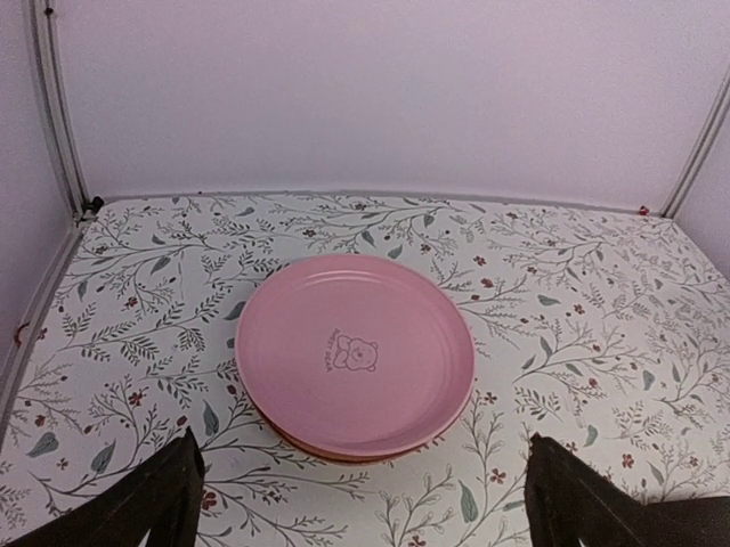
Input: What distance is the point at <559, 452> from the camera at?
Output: About 8.0 centimetres.
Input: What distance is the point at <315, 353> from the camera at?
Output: About 32.1 centimetres.
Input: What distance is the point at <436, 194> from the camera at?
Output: About 60.0 centimetres.
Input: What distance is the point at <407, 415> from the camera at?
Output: About 28.9 centimetres.
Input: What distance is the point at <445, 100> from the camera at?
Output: About 49.7 centimetres.
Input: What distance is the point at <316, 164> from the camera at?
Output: About 53.4 centimetres.
